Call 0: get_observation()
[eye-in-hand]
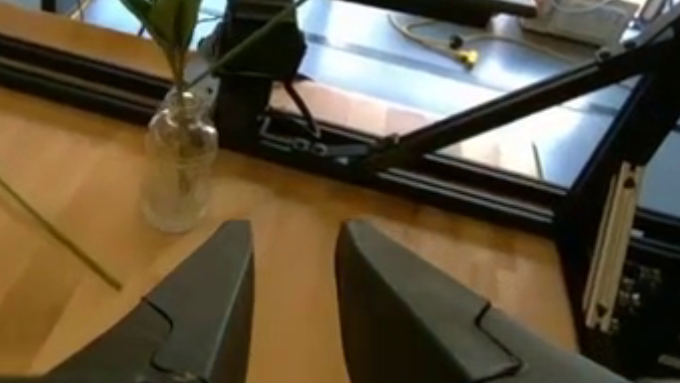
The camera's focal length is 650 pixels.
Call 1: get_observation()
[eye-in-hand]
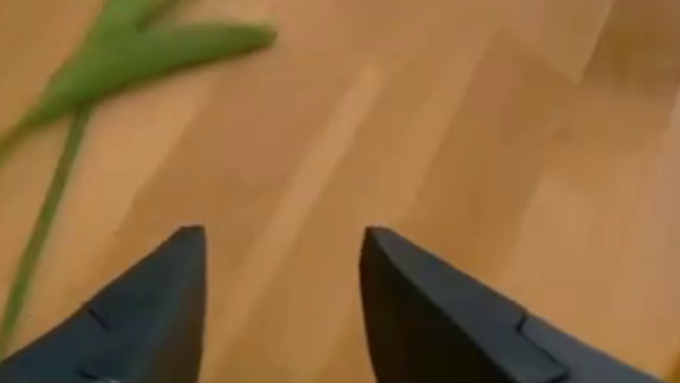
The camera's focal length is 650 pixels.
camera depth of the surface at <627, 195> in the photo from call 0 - 0.662 meters
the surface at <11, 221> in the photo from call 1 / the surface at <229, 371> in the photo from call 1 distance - 0.095 meters
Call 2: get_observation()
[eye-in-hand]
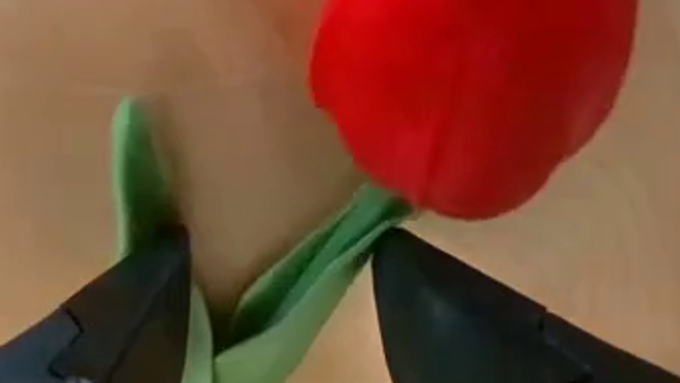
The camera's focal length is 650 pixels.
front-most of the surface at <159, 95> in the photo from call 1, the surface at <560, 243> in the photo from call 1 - the surface at <159, 95> in the photo from call 1
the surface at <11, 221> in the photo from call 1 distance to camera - 0.214 meters
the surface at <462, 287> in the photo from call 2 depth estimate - 0.084 meters
